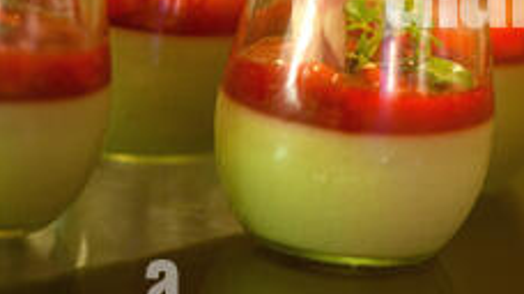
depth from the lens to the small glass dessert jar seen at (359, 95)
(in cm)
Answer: 62.2 centimeters
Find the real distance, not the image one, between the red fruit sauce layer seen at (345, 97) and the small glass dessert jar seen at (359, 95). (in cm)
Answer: 0.3 centimeters
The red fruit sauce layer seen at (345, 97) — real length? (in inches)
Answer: 2.6 inches
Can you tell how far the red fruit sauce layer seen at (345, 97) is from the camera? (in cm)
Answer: 62.1 centimeters
